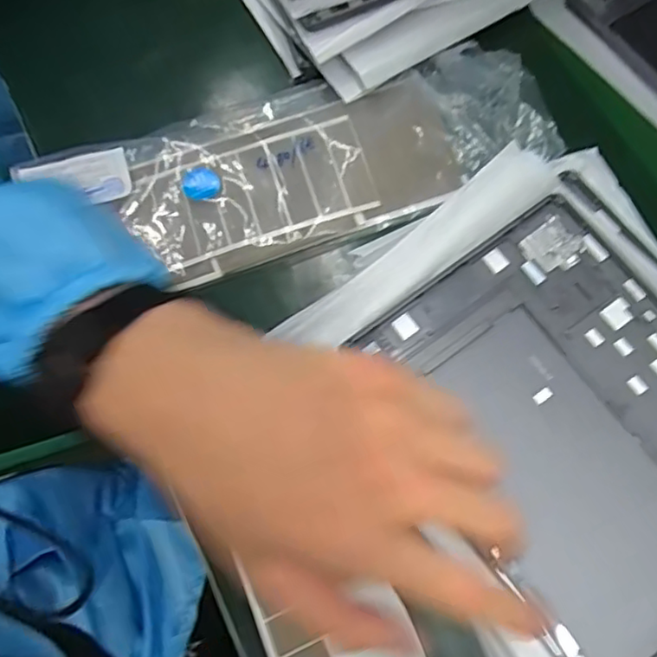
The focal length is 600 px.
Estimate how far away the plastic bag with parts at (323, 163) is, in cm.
43.0
